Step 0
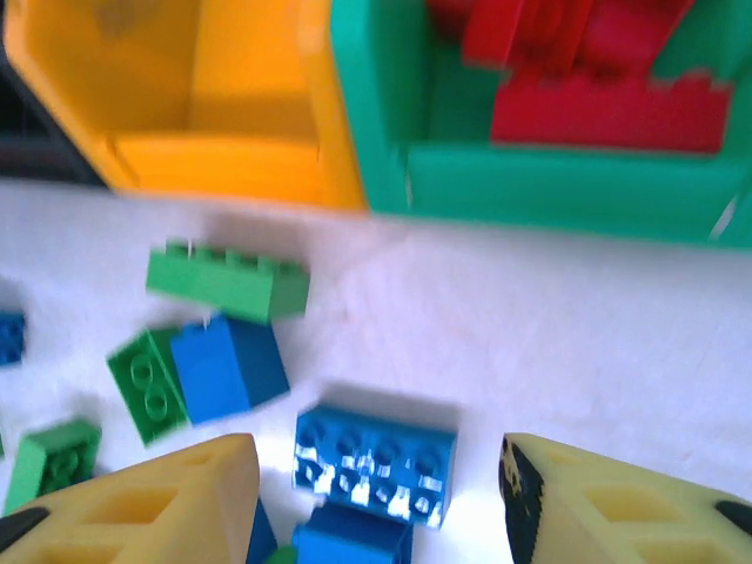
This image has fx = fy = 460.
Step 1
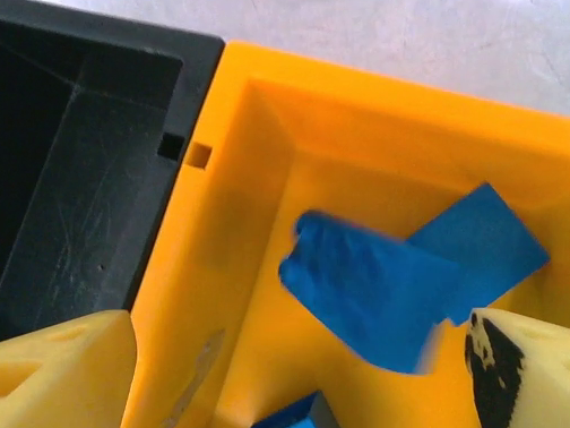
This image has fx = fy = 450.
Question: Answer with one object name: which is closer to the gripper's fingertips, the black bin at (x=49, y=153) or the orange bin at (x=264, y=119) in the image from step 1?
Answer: The orange bin.

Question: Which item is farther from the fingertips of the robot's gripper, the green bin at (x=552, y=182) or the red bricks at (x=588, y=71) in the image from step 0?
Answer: The red bricks.

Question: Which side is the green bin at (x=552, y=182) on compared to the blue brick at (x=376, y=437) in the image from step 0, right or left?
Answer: Right.

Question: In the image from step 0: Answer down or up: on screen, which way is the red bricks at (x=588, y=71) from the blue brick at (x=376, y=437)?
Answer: Up.

